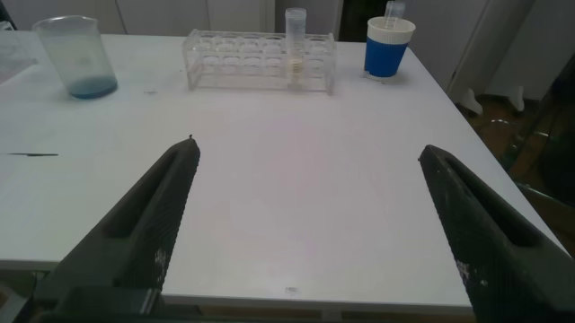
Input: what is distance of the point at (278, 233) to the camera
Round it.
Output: That's 28 cm.
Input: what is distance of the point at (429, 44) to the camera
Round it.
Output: That's 148 cm.
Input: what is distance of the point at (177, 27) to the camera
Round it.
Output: That's 134 cm.
